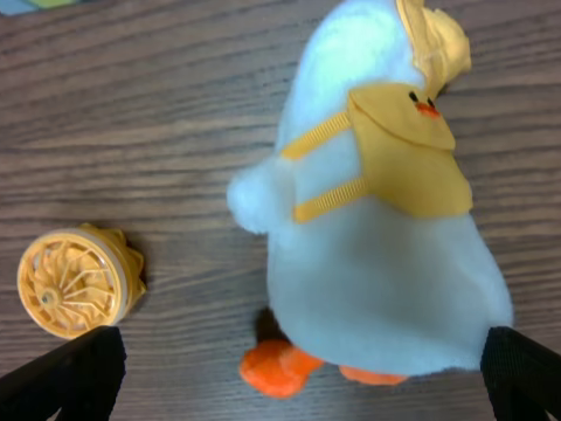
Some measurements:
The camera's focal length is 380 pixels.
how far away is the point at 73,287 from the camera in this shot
16.8 centimeters, roughly.
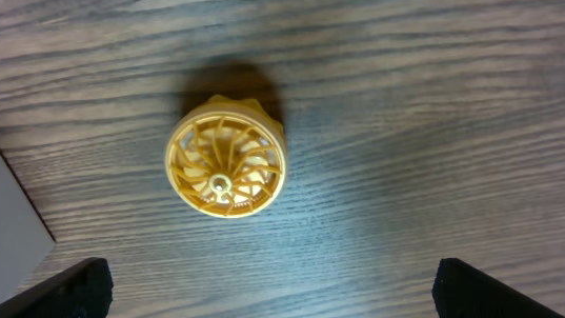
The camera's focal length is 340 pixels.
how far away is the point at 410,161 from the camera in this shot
16.8 centimeters, roughly.
